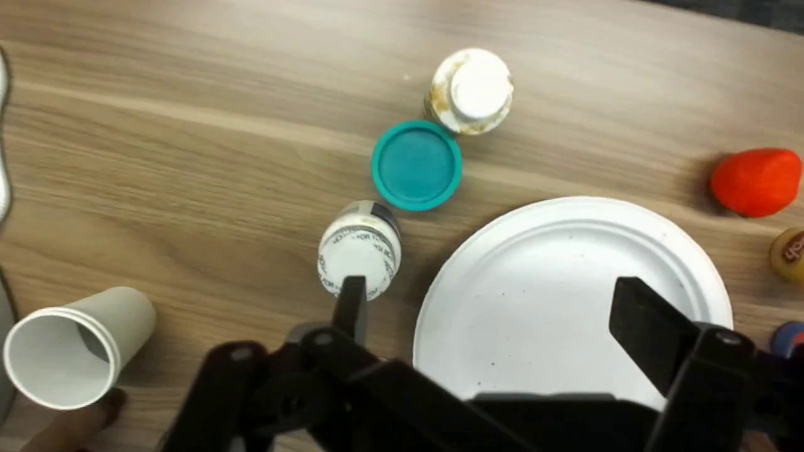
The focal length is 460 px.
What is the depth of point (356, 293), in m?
0.140
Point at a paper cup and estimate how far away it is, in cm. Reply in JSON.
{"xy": [71, 347], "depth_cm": 30.1}
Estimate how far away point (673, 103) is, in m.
0.303
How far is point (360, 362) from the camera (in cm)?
10.3
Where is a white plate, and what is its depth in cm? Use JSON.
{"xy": [512, 325], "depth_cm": 33.2}
